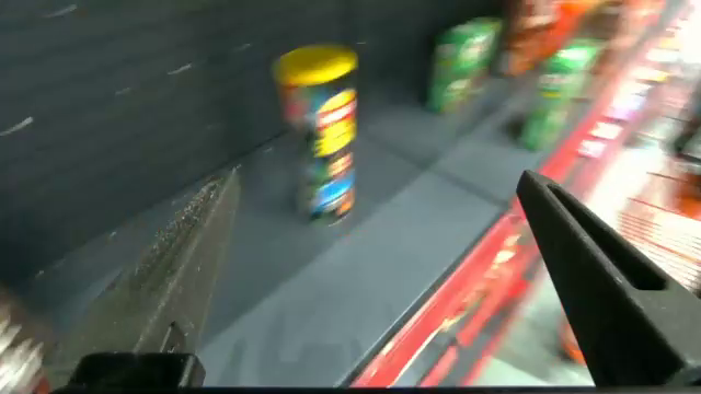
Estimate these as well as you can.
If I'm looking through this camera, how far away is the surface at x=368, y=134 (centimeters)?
59.5 cm.
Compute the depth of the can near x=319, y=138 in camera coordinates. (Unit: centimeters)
36.5 cm.
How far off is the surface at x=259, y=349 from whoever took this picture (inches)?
13.4 in.
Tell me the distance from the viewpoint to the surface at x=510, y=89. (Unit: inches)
28.2 in.
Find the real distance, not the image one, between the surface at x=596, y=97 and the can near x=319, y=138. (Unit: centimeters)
62.3 cm.
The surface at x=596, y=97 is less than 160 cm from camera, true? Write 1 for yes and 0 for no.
1
